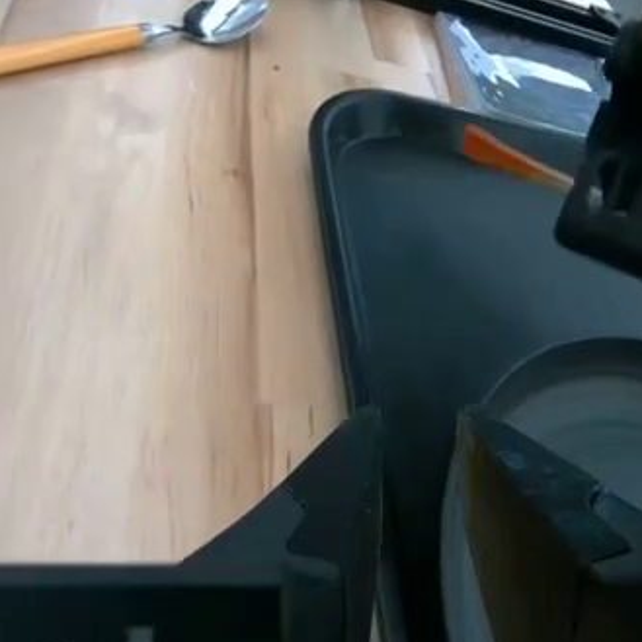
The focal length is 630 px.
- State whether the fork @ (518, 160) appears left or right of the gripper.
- I'd say right.
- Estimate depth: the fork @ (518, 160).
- About 0.421 metres.
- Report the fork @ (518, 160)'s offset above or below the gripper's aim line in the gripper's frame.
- The fork @ (518, 160) is 0.008 metres up.
